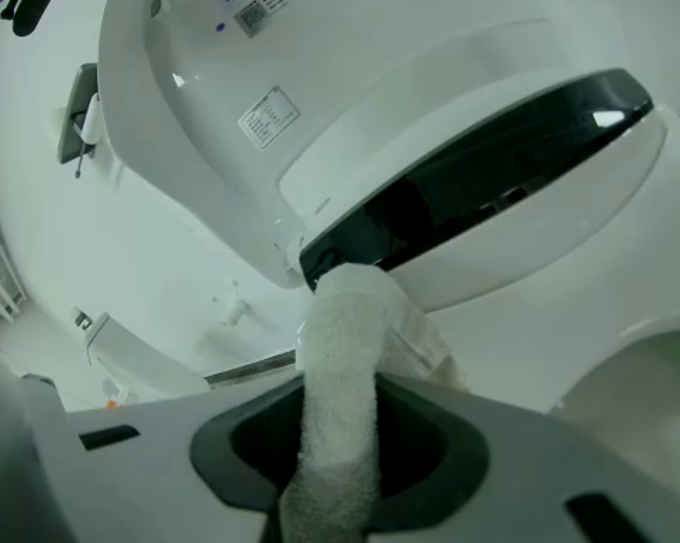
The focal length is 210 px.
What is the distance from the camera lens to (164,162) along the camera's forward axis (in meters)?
0.140

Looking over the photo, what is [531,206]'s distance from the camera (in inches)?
3.22

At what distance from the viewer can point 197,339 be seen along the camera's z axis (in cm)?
89.9

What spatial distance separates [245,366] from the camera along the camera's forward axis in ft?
3.347

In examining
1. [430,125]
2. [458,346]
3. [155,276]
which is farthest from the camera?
[155,276]

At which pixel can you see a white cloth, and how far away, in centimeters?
[342,365], 8.7 centimeters

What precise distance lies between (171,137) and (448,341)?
274 millimetres

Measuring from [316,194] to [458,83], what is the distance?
0.514ft

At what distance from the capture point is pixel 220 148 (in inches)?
6.61

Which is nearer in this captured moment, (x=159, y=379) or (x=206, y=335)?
(x=159, y=379)

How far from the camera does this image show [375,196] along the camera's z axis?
4.91 inches

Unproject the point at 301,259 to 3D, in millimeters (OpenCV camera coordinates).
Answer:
(-28, -9, 153)

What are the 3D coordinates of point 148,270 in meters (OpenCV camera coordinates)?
(-0.688, -0.001, 0.617)

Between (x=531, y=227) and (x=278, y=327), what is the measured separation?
76.8cm

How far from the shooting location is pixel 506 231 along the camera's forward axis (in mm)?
89

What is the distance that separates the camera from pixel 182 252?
0.548 metres

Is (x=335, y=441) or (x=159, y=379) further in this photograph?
(x=159, y=379)

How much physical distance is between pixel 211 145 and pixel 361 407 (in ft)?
0.772
